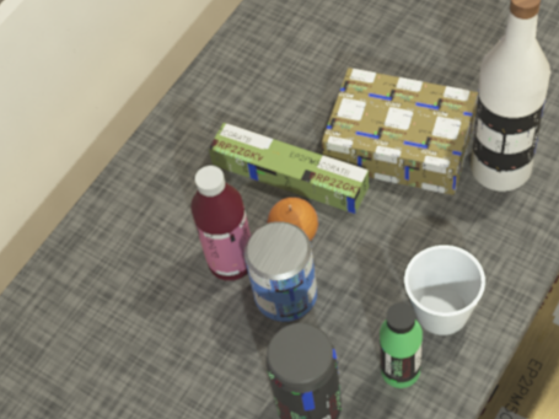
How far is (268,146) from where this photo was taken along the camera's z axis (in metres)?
1.348

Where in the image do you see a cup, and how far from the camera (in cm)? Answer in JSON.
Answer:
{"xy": [444, 288], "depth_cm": 125.9}

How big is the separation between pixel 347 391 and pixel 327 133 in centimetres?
32.0

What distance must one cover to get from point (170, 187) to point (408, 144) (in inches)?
12.04

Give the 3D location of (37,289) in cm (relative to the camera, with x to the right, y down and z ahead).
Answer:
(-29.1, 9.6, 131.5)

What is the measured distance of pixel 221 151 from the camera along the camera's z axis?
53.19 inches

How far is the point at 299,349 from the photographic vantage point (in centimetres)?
107.7

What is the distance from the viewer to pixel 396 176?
1.334 m

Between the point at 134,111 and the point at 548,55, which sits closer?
the point at 548,55

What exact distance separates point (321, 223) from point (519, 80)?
0.308 meters

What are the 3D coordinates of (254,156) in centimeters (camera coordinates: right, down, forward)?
(-3.0, -6.5, 134.2)

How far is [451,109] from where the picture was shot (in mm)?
1327

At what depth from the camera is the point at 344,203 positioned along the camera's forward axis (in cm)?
131.9

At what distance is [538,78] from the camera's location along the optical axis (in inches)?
45.85

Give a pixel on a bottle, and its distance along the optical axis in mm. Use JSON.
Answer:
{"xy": [220, 224], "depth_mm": 1190}

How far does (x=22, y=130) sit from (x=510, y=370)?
94.7 centimetres

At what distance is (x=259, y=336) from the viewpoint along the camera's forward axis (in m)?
1.254

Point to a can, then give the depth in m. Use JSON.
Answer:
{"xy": [281, 270], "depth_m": 1.171}
